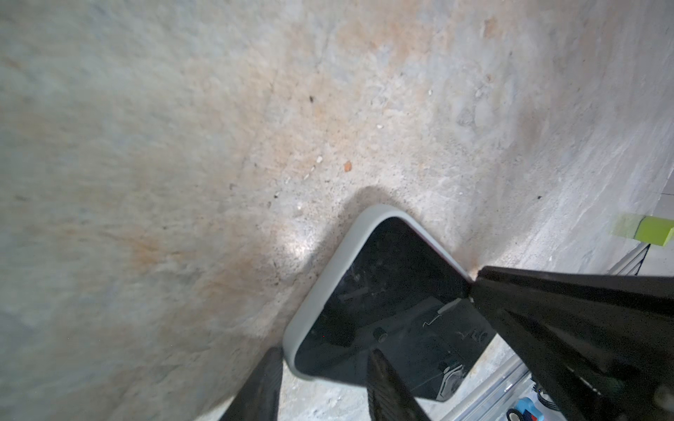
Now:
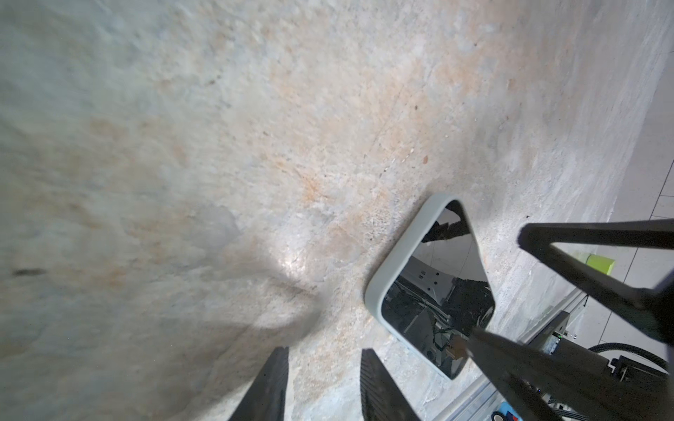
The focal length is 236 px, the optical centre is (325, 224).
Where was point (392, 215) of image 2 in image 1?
[307, 247]
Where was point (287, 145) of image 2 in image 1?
[72, 205]
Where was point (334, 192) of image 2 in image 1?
[190, 244]
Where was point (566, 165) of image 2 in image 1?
[600, 119]
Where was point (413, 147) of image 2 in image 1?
[320, 154]
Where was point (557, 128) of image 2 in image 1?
[581, 74]
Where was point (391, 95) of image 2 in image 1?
[256, 91]
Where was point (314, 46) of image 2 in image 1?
[66, 48]
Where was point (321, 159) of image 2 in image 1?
[149, 207]
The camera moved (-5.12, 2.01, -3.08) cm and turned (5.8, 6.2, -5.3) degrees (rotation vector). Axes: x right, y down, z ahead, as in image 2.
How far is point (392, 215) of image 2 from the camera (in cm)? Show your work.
Match in image 1: (307, 247)
Lens distortion: small
Corrected for the turn = (307, 247) rotated by (-5.8, -6.2, 5.3) degrees = (277, 269)
Shift in x = 277 - 392 = -115 px
Pixels from centre = 277 - 325 = -48 px
Depth = (focal length * move right - pixels from centre * move ahead) / shift = (236 * (-5.12) - (-48) * (-3.08)) / (-115) = (-1208.32 - 147.84) / (-115) = -1356.16 / (-115) = 11.8 cm
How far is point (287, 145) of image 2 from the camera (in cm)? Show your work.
Match in image 1: (72, 205)
Lens distortion: small
Corrected for the turn = (72, 205) rotated by (-5.8, -6.2, 5.3) degrees = (15, 200)
Shift in x = 15 - 287 = -272 px
Pixels from centre = 15 - 325 = -310 px
Depth = (focal length * move right - pixels from centre * move ahead) / shift = (236 * (-5.12) - (-310) * (-3.08)) / (-272) = (-1208.32 - 954.8) / (-272) = -2163.12 / (-272) = 8.0 cm
